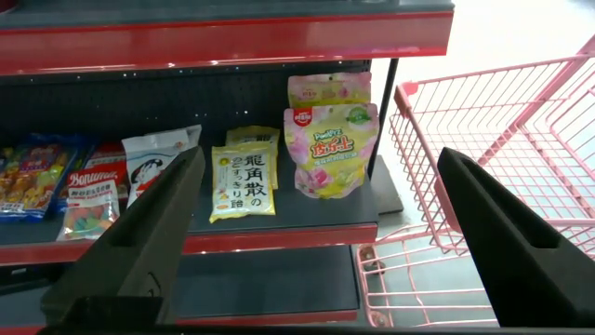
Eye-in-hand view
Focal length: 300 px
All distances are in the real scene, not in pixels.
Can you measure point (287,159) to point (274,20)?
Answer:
It comes to 46.5 centimeters.
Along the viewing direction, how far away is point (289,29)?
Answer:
Point (289,29) sits about 27.4 centimeters away.
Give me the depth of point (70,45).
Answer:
It's about 27.2 centimeters away.
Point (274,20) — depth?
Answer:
That's 27.1 centimeters.
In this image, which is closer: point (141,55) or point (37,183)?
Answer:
Point (141,55) is closer to the camera.
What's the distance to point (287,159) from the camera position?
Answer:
It's about 72.2 centimeters away.
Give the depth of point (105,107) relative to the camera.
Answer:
Somewhere near 71.9 centimeters.
